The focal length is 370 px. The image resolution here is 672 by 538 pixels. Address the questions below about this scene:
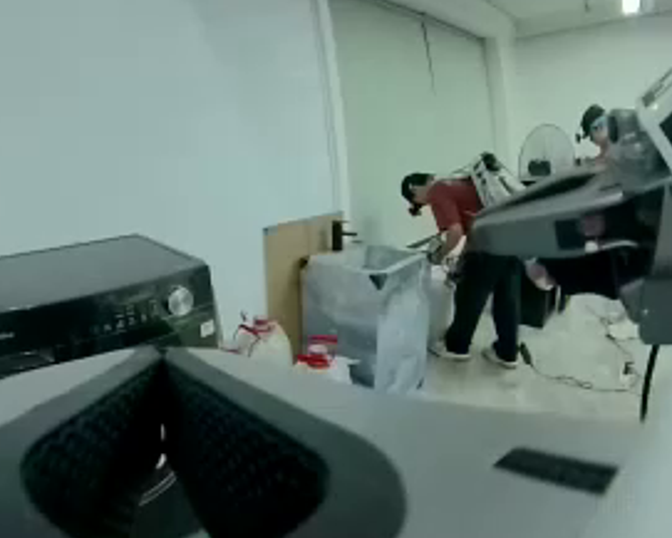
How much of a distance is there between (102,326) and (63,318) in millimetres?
88

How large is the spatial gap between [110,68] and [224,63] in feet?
2.01

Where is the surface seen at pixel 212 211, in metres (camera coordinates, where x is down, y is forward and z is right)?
(-0.258, 1.721, -0.570)

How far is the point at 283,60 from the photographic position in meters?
1.92

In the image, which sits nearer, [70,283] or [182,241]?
[70,283]

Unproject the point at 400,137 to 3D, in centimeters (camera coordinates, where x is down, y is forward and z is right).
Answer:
(-105.5, 321.1, 58.3)

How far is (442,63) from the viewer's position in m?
3.81

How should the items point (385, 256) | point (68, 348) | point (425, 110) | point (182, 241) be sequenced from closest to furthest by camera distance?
point (68, 348) < point (182, 241) < point (385, 256) < point (425, 110)

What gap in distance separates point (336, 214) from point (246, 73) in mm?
1023

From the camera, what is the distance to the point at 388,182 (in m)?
3.12

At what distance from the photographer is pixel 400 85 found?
3156 mm

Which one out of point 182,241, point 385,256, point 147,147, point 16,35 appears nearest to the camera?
point 16,35

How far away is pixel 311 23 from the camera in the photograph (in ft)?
6.76

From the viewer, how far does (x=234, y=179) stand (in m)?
1.79

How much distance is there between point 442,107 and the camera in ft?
12.54

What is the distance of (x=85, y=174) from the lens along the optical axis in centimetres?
120.6

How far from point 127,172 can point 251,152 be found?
0.69 meters

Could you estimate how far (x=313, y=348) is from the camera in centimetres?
142.0

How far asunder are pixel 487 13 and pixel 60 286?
5.43m

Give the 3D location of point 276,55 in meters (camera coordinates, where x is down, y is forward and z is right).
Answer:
(-1.158, 1.871, -0.251)

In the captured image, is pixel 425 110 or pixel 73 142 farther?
pixel 425 110

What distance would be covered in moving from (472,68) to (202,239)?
14.009ft

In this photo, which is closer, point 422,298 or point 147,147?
point 147,147
